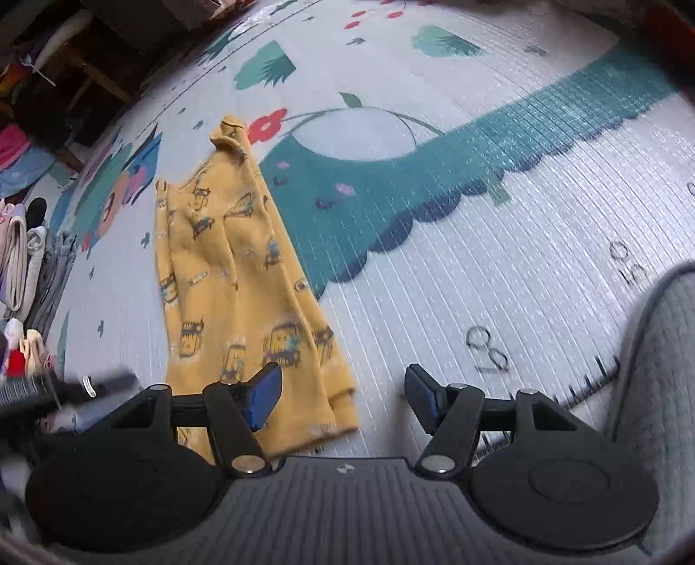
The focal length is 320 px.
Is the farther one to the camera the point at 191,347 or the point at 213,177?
the point at 213,177

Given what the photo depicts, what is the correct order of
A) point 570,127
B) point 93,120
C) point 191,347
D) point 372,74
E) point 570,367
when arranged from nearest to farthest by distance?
point 570,367, point 570,127, point 191,347, point 372,74, point 93,120

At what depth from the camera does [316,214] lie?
9.04 inches

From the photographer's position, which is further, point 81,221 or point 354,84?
point 81,221

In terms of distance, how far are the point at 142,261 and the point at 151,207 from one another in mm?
90

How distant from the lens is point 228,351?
214mm

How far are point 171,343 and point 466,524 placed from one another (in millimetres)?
268

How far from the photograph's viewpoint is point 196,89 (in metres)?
0.505

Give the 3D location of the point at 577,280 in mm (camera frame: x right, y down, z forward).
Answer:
(124, -6, 137)

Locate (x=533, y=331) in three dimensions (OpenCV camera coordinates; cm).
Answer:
(9.6, 1.9, 14.0)

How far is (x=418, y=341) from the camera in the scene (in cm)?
16.6

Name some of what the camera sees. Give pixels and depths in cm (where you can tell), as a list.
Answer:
- grey cushion [660,370]
- patterned play mat [478,243]: 17.0 cm

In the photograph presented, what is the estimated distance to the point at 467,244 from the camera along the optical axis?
0.172 meters

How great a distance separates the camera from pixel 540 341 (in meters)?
0.137

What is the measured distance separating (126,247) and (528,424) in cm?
47.2

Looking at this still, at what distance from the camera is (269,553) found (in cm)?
3.4

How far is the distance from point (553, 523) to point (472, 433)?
3.4 cm

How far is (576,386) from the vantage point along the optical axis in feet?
0.397
